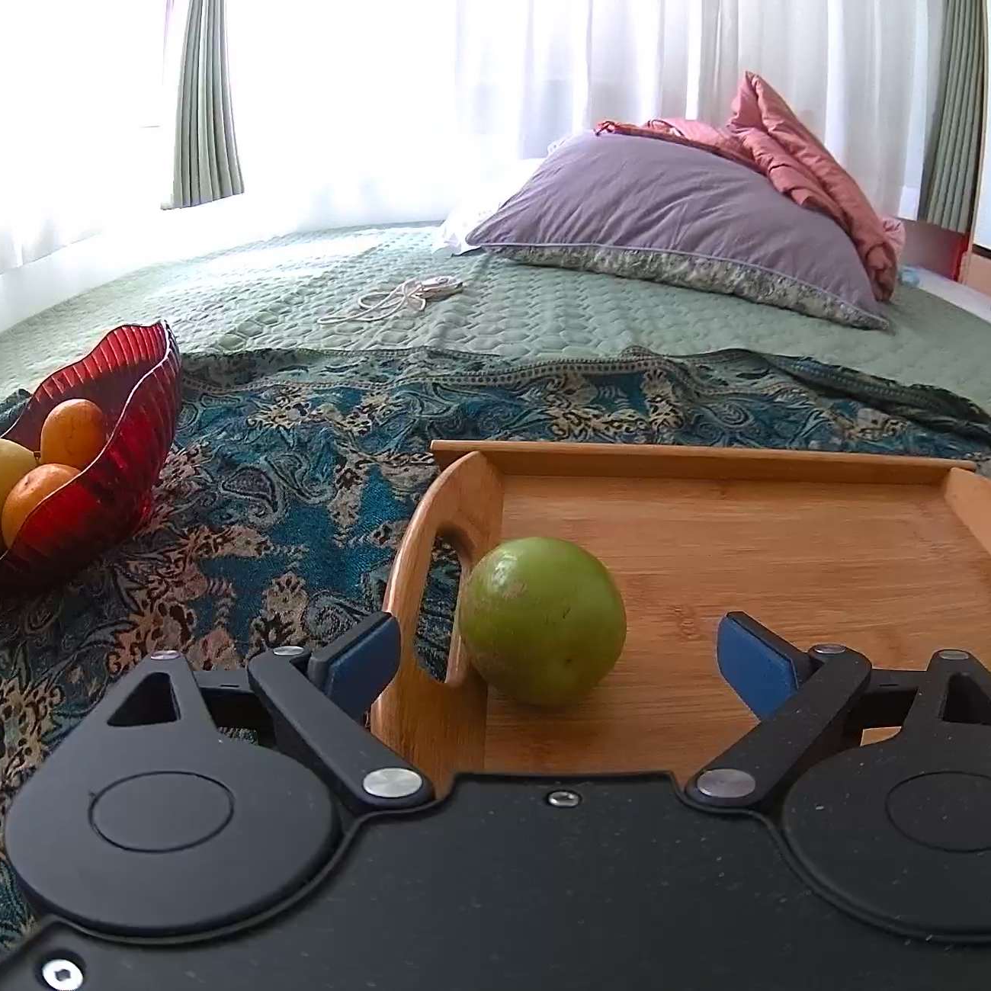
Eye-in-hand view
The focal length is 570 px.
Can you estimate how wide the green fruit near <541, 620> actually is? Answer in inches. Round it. 2 inches
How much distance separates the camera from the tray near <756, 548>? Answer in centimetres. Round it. 28 centimetres
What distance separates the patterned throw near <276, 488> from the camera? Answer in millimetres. 302 millimetres
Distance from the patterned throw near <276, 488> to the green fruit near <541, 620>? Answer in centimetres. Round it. 21 centimetres
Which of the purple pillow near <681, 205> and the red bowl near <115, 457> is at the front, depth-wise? The red bowl
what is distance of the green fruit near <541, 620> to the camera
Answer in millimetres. 172 millimetres
